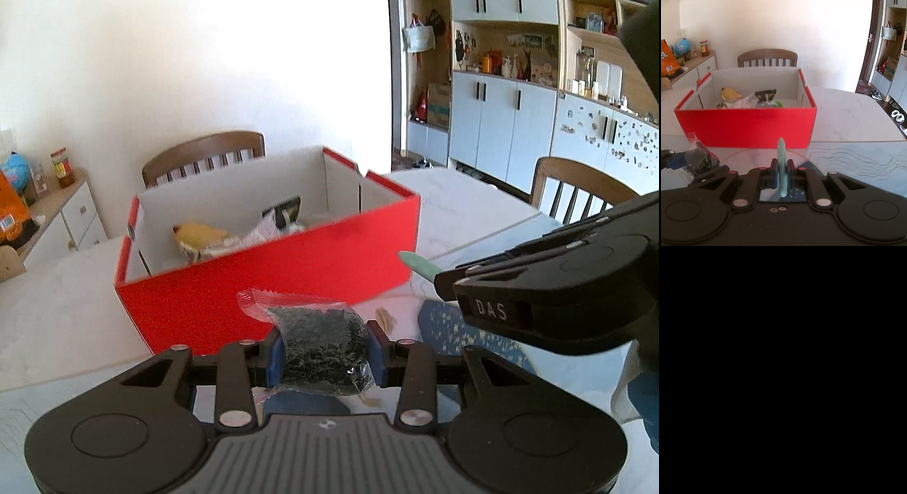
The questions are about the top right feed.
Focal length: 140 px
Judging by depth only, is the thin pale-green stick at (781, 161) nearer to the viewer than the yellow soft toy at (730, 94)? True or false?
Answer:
true
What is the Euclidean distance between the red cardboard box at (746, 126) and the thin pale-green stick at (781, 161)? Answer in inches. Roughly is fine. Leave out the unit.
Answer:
6
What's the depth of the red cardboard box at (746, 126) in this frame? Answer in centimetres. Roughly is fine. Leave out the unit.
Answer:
25
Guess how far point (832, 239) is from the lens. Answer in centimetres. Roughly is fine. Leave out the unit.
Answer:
3
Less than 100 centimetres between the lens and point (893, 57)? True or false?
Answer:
false
